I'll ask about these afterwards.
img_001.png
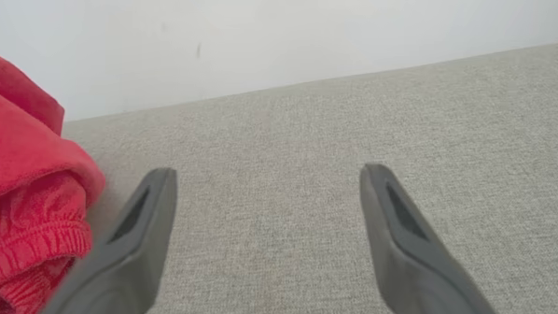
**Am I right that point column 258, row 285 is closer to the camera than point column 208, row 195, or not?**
yes

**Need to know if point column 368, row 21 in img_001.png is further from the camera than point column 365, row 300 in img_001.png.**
yes

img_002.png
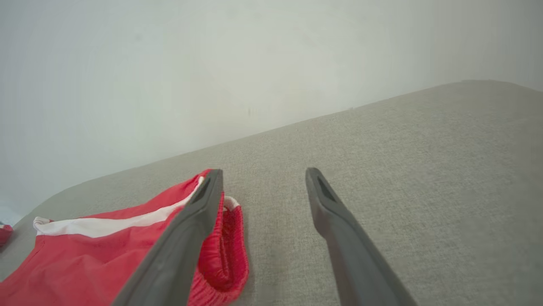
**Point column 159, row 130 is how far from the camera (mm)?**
611 millimetres

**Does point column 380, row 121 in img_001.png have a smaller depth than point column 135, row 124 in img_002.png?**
yes

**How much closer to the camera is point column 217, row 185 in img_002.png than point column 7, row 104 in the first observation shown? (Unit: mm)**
106 millimetres

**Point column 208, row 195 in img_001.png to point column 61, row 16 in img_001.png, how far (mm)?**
420 millimetres

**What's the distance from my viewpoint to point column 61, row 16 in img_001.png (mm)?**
574 millimetres

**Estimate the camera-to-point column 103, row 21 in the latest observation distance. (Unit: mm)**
461 millimetres

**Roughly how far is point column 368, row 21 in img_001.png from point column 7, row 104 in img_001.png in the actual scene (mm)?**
448 millimetres

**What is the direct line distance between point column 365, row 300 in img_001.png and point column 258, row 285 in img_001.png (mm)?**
50 millimetres

